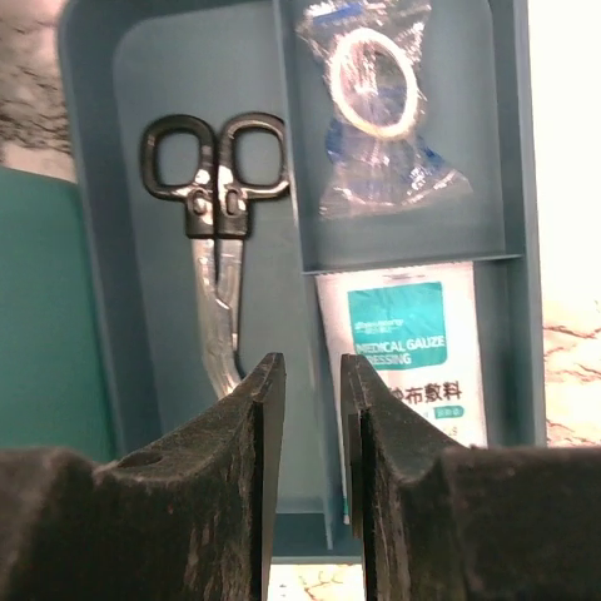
Query: Tell me the sideways distance I'd have to cover to line up with the divided insert tray @ (139, 351). (in m)
Result: Measured sideways from the fingers, the position of the divided insert tray @ (139, 351) is 0.072 metres to the left.
Query: Is the fingertip distance to the gauze pack @ (415, 357) shorter than 0.03 metres?
Result: no
Query: Work out how far left or right the wrapped tape roll @ (371, 100) is from the claw. (in m)
Result: The side-to-side move that centers the gripper on the wrapped tape roll @ (371, 100) is 0.021 metres to the right.
Query: How far is it, along the gripper's heading, from the fingertips to the wrapped tape roll @ (371, 100)? (in m)
Result: Ignoring sideways offset, the wrapped tape roll @ (371, 100) is ahead of the fingertips along the gripper's axis by 0.085 metres.
